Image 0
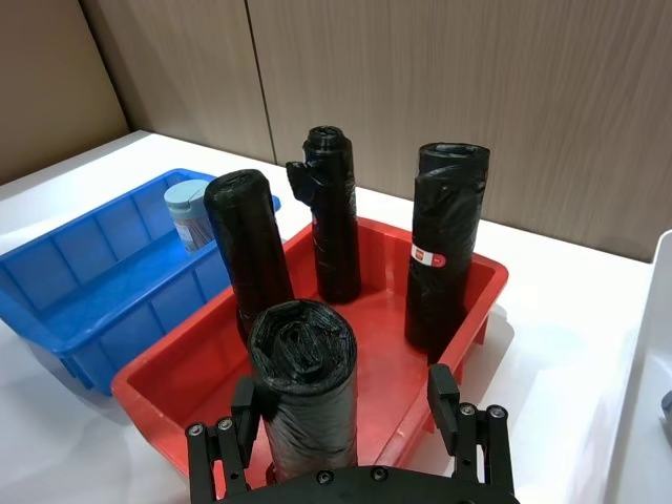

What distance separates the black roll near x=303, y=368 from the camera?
From the viewpoint of this photo, the black roll near x=303, y=368 is 6.0in away.
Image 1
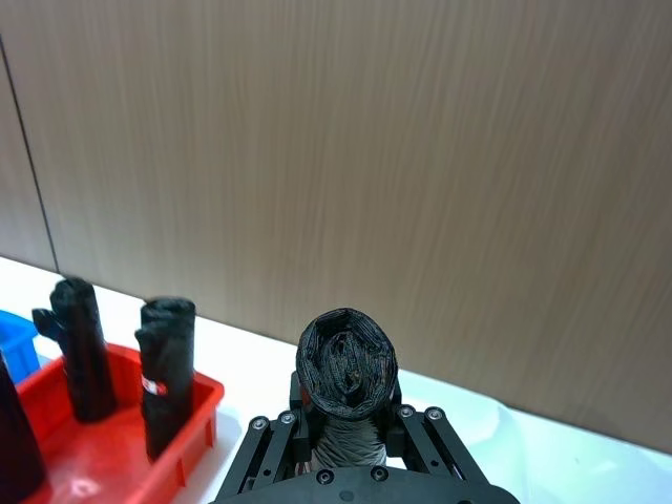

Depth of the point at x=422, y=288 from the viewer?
The point at x=422, y=288 lies at roughly 19.3in from the camera.
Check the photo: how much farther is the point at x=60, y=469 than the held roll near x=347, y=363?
How much farther the point at x=60, y=469 is than the held roll near x=347, y=363 from the camera: 9.8in.
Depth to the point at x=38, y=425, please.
The point at x=38, y=425 is at a depth of 15.8in.
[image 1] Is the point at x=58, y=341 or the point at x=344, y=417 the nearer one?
Comparing the point at x=58, y=341 and the point at x=344, y=417, the smaller distance from the camera belongs to the point at x=344, y=417.
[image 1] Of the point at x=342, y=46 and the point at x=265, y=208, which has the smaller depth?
When the point at x=342, y=46 and the point at x=265, y=208 are compared by distance to the camera, the closer is the point at x=342, y=46.
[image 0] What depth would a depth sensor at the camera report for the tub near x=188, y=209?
In camera coordinates, the tub near x=188, y=209 has a depth of 16.5in.
